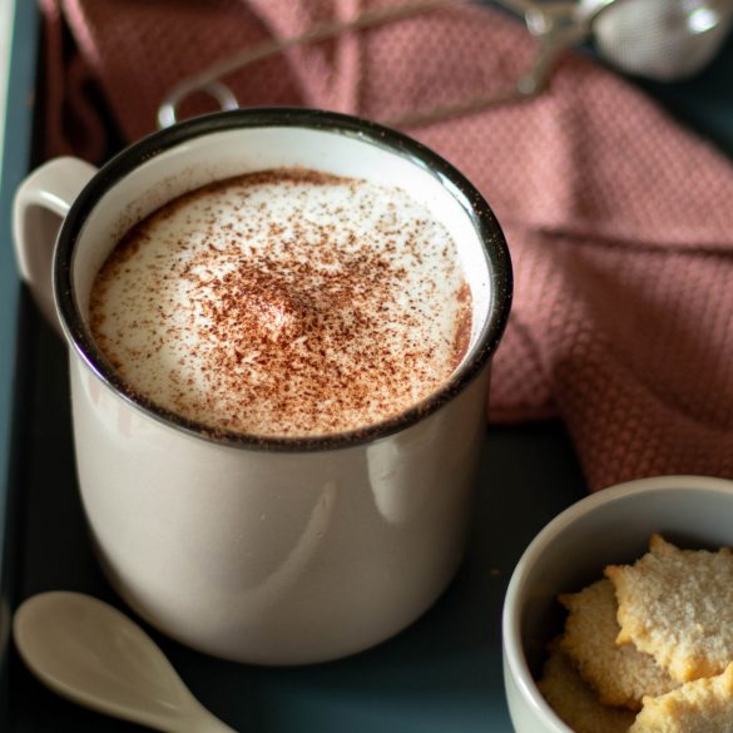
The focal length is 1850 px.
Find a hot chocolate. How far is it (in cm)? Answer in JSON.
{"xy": [286, 305], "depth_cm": 35.0}
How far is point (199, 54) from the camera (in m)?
0.477
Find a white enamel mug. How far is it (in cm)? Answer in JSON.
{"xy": [252, 493], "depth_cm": 33.0}
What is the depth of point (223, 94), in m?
0.462
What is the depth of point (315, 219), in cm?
37.4
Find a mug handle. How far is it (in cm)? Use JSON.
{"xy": [45, 223], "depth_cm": 39.4}
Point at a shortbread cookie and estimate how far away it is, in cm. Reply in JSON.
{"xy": [605, 653], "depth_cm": 35.2}
